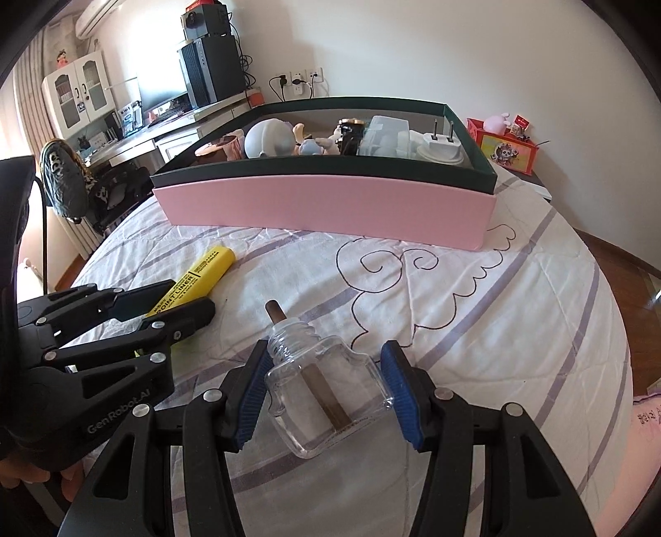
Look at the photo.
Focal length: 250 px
[request] Pixel column 360, row 144 and pixel column 480, row 202: which is further from the camera?
a. pixel column 360, row 144
b. pixel column 480, row 202
[reply] a
[request] Measure pixel column 437, row 347 to pixel column 493, row 367, straight line. Use cm.
[reply] 3.3 cm.
[request] how far pixel column 519, row 253 from pixel column 214, row 173
a. 23.2 cm
b. 14.5 cm
[reply] a
[request] Give me the depth of pixel column 493, row 367.
a. 10.1 cm
b. 16.7 cm
[reply] a
